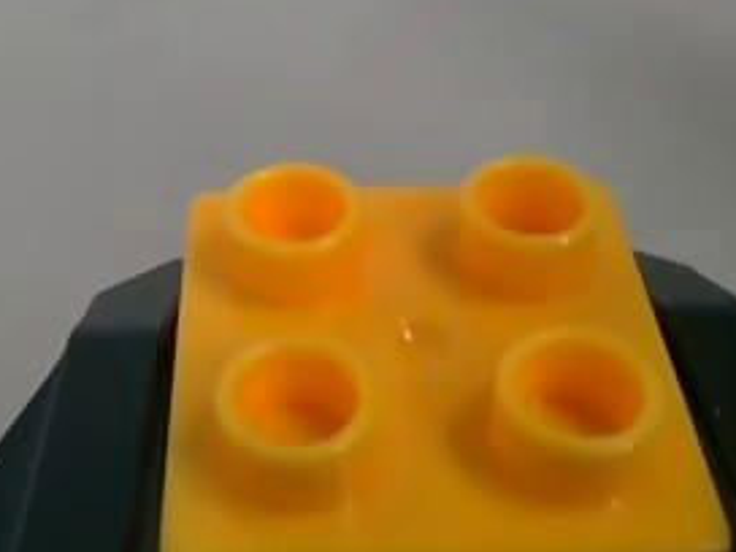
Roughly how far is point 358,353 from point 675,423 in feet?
0.065

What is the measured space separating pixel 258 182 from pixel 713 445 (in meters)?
0.034

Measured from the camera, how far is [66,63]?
0.894ft

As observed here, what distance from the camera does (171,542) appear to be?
0.198 feet

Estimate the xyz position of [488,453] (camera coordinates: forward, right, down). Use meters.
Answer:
(0.065, 0.007, 0.010)

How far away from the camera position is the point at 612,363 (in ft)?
0.215

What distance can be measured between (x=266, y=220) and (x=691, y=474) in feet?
0.105

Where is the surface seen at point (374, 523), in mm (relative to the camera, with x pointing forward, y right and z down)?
(61, 0, 14)

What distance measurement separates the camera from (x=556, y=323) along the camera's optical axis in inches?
2.83

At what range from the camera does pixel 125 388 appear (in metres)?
0.070

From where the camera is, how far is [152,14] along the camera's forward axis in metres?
0.298

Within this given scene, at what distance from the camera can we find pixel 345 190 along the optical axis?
7.3 cm

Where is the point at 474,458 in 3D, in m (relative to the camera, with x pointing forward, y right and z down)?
(0.065, 0.006, 0.011)

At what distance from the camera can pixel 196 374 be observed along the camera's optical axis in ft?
0.223

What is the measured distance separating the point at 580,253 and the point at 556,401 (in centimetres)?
1.1

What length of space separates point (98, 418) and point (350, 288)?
19 mm

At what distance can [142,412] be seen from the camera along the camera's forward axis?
0.068m

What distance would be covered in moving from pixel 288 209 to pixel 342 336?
0.011 m
